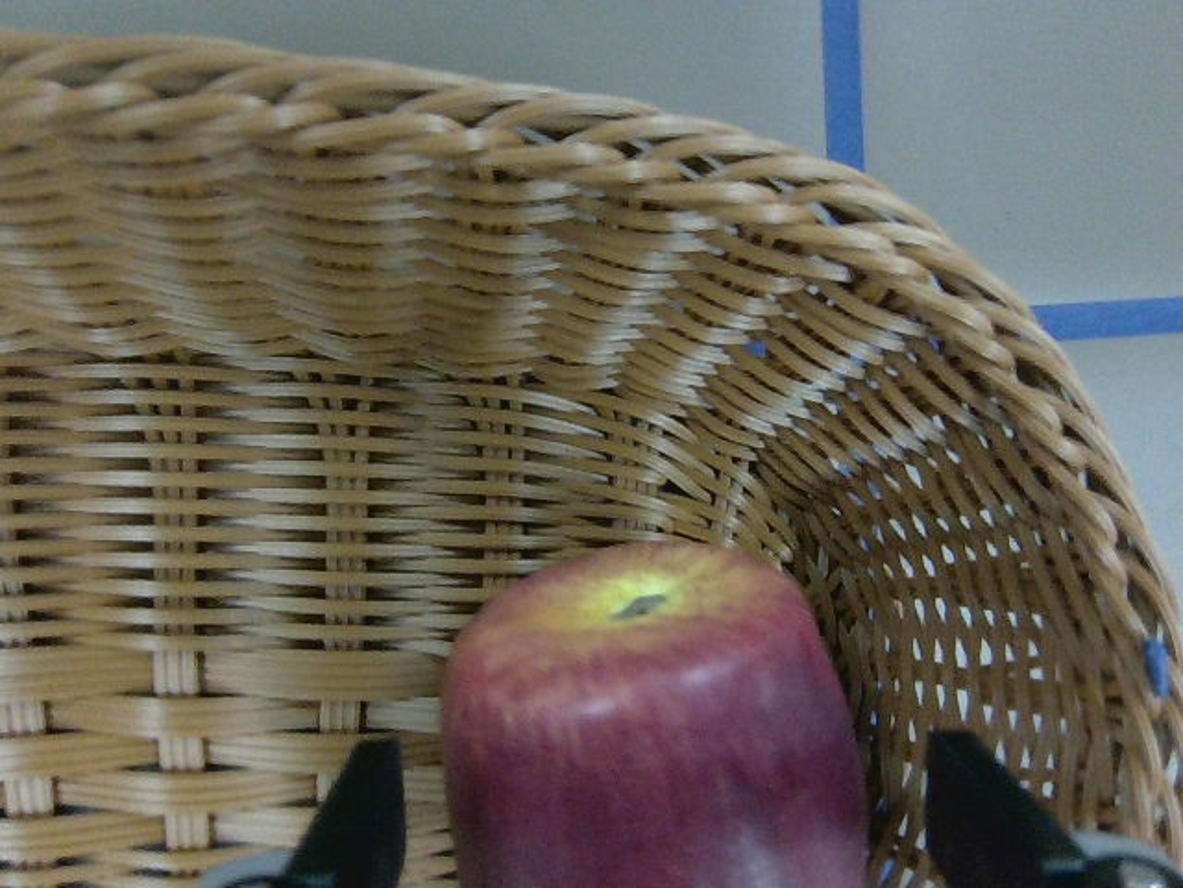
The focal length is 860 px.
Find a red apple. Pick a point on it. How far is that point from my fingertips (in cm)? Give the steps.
Where the fingertips would meet: at (658, 753), depth ≈ 16.0 cm
Red apple: at (646, 711), depth ≈ 14.0 cm
Ahead = object depth - fingertip depth = 14.0 - 16.0 = -2.0 cm
Right of the fingertips ≈ -0.3 cm
Down from the fingertips ≈ -1.4 cm
Total distance = √(ahead² + right² + down²) = √((-2.0)² + (-0.3)² + (-1.4)²) = 2.5 cm
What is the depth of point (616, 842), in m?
0.141
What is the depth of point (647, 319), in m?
0.172
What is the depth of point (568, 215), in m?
0.148
